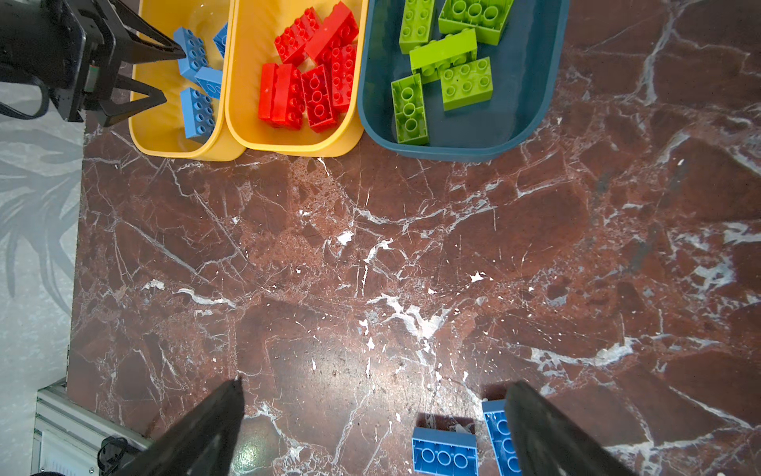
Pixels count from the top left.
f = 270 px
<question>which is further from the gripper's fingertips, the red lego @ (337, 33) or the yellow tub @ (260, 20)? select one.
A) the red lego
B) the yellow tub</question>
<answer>B)</answer>
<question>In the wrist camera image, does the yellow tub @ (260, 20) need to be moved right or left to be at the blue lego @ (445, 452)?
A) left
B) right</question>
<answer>B)</answer>
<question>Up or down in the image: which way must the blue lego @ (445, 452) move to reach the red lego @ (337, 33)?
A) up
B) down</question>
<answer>A)</answer>
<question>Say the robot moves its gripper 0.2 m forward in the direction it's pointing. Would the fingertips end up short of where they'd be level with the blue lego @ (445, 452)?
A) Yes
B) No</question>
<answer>B)</answer>
